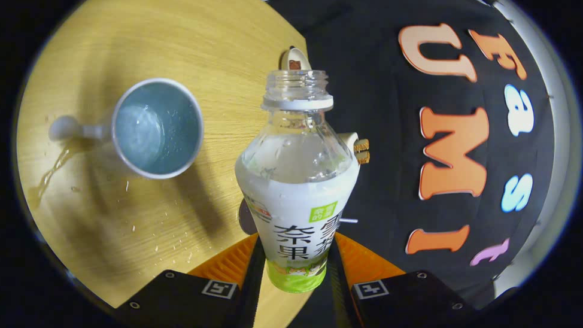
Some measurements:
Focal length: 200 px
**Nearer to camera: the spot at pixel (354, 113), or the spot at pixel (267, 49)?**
The spot at pixel (267, 49)

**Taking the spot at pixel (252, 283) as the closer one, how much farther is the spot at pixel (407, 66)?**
45.2 cm

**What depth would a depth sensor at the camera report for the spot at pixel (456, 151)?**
50.0 cm

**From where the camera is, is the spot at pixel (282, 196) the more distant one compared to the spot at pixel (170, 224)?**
No

